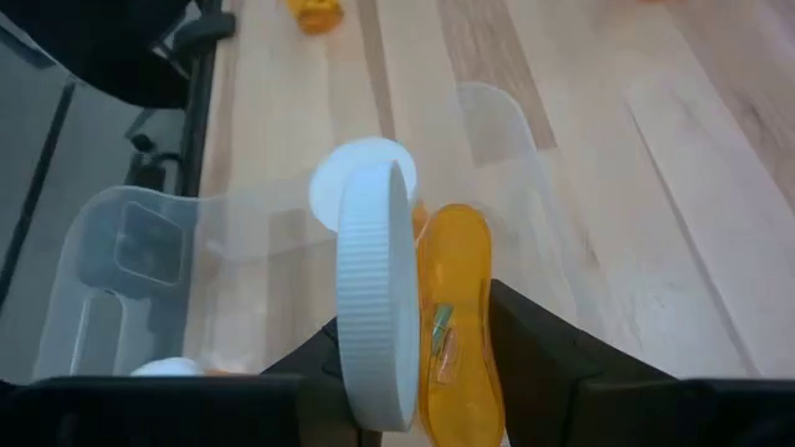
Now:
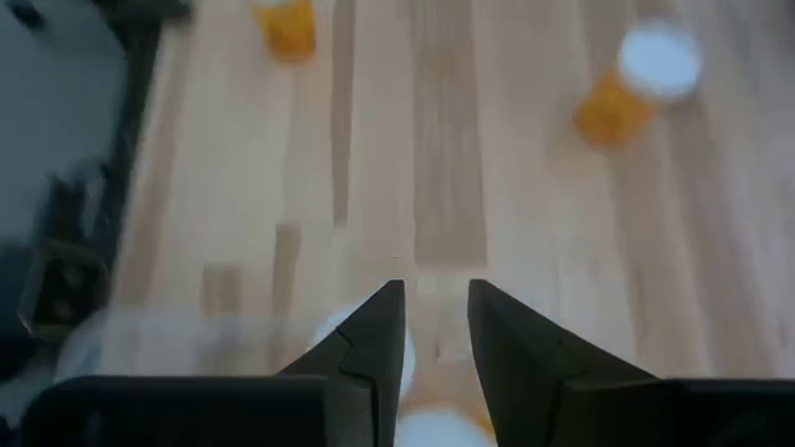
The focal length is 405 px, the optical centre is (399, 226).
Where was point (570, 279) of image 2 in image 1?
[660, 134]
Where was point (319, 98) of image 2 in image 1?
[352, 51]
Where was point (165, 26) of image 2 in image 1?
[217, 42]
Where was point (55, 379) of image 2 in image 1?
[153, 333]
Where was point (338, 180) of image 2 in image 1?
[382, 111]
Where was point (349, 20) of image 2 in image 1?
out of view
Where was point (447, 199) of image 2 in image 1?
[495, 96]
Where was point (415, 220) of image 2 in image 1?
[465, 123]
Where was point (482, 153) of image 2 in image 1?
[522, 46]
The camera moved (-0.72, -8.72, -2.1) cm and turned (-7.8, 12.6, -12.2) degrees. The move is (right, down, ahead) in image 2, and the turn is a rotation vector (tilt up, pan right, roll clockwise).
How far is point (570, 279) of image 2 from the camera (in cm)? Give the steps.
Same point in image 1: (660, 134)
Lens distortion: small
With the camera's turn undone = (660, 134) rotated by (7.8, -12.6, 12.2) degrees = (571, 133)
Parallax in y = 133 - 279 = -146 px
Pixels from centre = 133 - 226 = -93 px
Depth = (focal length * move down - pixels from centre * move ahead) / parallax = (405 * (-8.72) - (-93) * (-2.1)) / (-146) = (-3531.6 - 195.3) / (-146) = -3726.9 / (-146) = 25.5 cm
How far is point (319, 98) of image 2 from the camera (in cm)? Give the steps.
Same point in image 1: (352, 51)
Lens distortion: small
With the camera's turn undone = (352, 51) rotated by (7.8, -12.6, 12.2) degrees = (301, -45)
Parallax in y = -45 - 98 = -143 px
Pixels from centre = -45 - 226 = -271 px
Depth = (focal length * move down - pixels from centre * move ahead) / parallax = (405 * (-8.72) - (-271) * (-2.1)) / (-143) = (-3531.6 - 569.1) / (-143) = -4100.7 / (-143) = 28.7 cm
